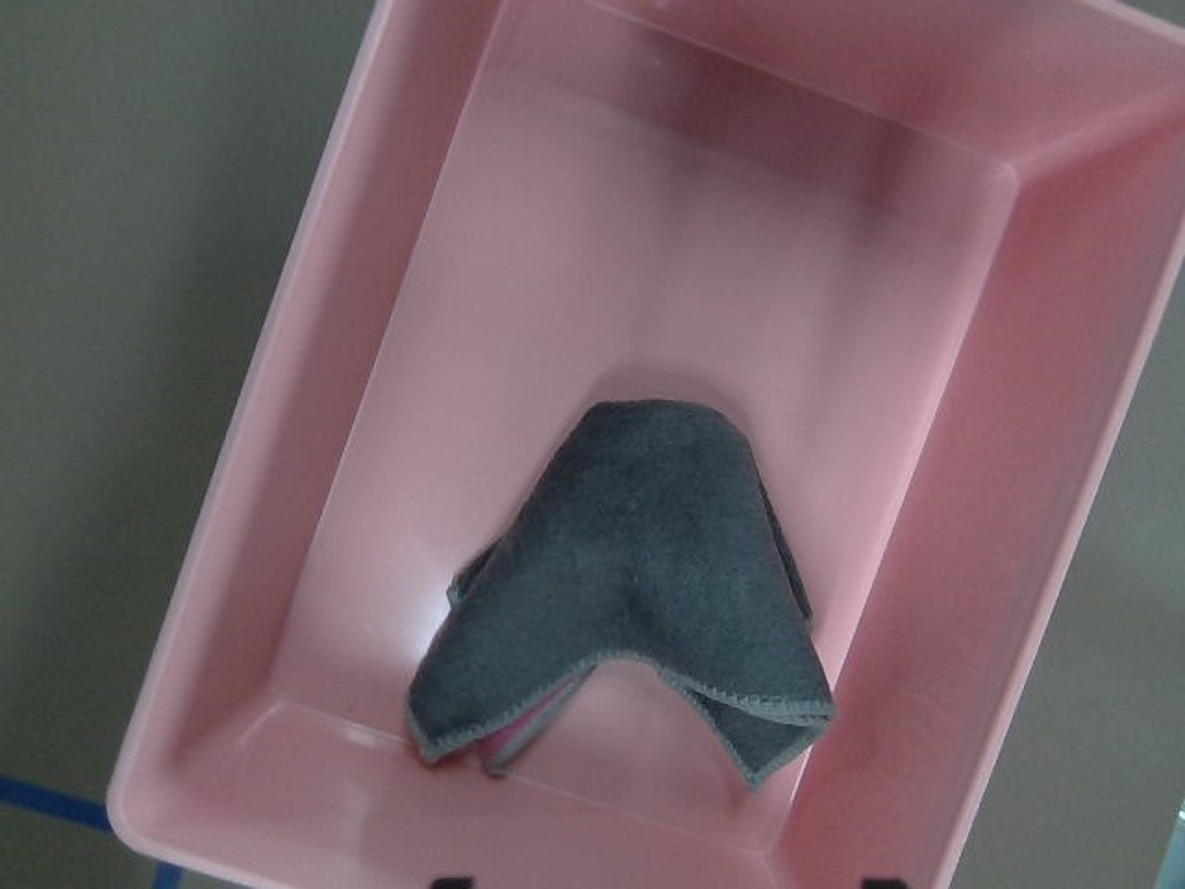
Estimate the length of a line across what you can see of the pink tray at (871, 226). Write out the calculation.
True size ≈ 24.3 cm
Opposite edges: (273, 308), (1061, 574)
Apparent size = √((1061 − 273)² + (574 − 308)²) = 832 px
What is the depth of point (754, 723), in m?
0.323
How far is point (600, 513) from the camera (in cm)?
30.2
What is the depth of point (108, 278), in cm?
33.7
